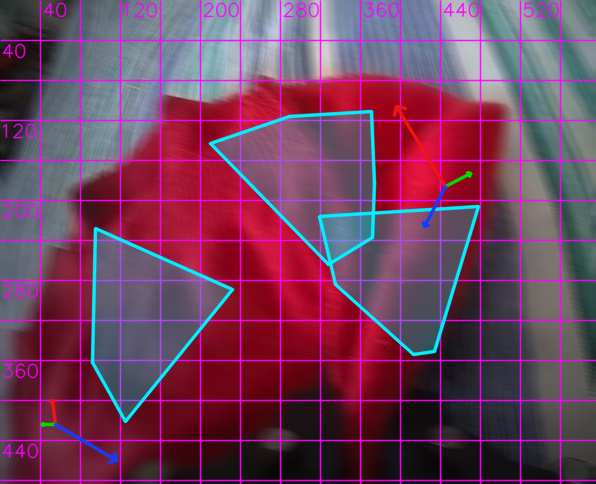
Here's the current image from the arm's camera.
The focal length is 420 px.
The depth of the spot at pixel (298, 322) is 133 mm.
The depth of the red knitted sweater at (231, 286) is 156 mm.
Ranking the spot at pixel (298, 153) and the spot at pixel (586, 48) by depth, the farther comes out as the spot at pixel (298, 153).
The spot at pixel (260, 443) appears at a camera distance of 76 mm.
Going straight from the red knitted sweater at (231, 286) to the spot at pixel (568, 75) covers 138 mm.
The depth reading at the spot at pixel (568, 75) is 100 mm.
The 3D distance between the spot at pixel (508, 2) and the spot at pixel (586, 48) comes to 38 mm.
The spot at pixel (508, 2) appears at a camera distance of 120 mm.
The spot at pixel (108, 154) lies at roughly 344 mm from the camera.
